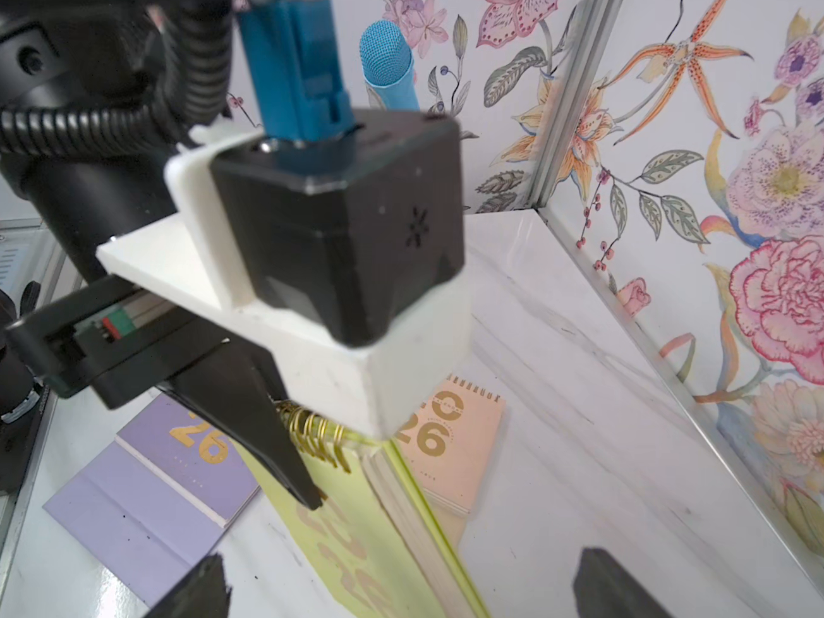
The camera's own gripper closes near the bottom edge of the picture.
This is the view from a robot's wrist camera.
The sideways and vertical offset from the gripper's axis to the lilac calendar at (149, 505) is 0.233 meters left and 0.212 meters down.
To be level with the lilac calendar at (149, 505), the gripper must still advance 0.225 meters.
